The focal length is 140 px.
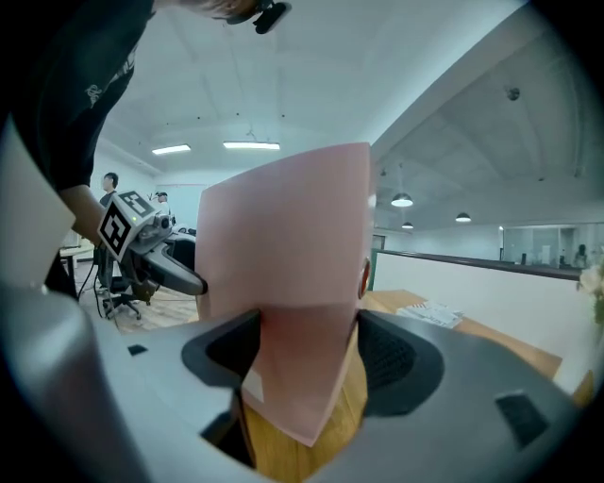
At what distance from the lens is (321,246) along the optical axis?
7.9 centimetres

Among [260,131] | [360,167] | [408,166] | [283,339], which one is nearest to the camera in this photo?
[360,167]

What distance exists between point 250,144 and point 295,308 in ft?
10.882

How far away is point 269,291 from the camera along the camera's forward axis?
0.096 m

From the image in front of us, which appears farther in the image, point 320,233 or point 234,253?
point 234,253

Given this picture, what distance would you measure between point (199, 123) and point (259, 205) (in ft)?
13.688

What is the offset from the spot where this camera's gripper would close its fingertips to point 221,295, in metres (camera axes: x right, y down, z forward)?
(-0.076, 0.002, 0.012)

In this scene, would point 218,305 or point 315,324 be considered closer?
point 315,324

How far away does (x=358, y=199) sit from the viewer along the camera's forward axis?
7.0cm

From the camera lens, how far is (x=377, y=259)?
1.127m

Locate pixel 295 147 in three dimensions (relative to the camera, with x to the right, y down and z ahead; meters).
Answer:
(-0.322, -2.397, 3.351)

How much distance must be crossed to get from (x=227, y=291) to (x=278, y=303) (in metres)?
0.057

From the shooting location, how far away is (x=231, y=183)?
114 mm

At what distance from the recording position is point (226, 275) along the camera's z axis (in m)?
0.114

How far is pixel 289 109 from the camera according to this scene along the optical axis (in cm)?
229.3

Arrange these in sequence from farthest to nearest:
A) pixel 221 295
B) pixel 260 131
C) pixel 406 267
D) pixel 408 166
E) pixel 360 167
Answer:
pixel 408 166, pixel 260 131, pixel 406 267, pixel 221 295, pixel 360 167

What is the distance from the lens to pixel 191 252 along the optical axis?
0.673 feet

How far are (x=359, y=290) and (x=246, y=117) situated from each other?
376.8 centimetres

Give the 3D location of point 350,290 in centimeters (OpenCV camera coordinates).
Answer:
(2.2, 2.7, 7.0)

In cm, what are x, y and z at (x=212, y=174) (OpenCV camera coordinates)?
(-306.7, -205.8, 385.1)

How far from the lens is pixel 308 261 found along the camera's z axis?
0.272 ft

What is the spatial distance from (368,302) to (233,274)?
643 millimetres

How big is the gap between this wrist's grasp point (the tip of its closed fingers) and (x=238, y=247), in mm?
68

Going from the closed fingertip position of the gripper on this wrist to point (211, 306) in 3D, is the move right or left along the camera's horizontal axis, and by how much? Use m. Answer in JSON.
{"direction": "left", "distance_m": 0.093}

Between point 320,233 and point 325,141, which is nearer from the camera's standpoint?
point 320,233

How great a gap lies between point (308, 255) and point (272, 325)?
6.3 cm

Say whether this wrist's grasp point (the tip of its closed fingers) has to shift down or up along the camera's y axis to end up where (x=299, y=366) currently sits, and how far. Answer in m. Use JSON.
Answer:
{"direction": "down", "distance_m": 0.042}
